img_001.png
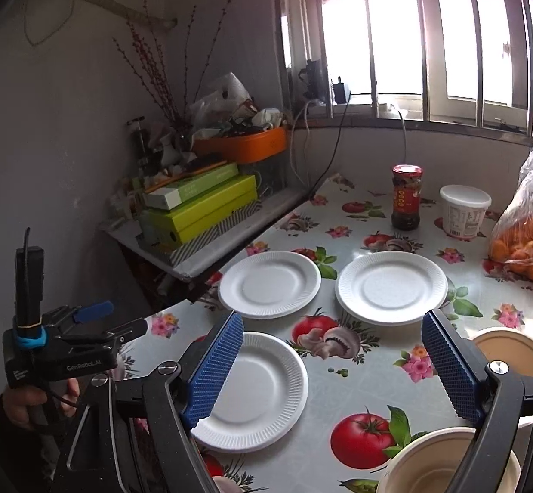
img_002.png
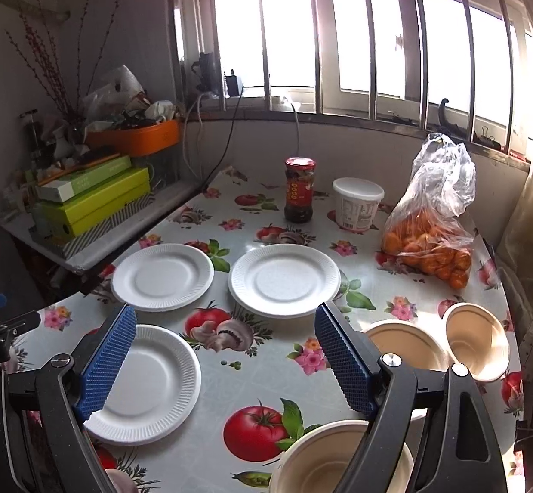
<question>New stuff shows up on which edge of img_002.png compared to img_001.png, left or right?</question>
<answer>right</answer>
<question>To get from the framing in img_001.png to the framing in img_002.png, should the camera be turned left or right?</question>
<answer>right</answer>
